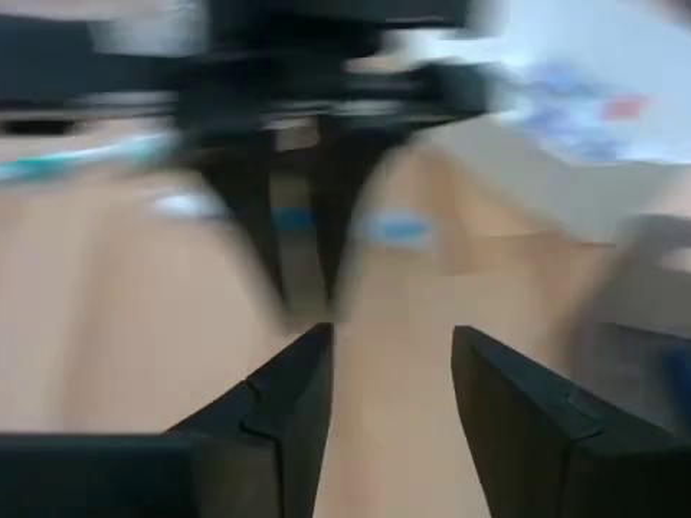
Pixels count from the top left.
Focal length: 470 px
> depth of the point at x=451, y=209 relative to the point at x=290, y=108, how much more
~14.8 cm
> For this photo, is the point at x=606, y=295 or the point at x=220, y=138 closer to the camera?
the point at x=220, y=138
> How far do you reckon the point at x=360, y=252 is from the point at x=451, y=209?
~6.9 cm
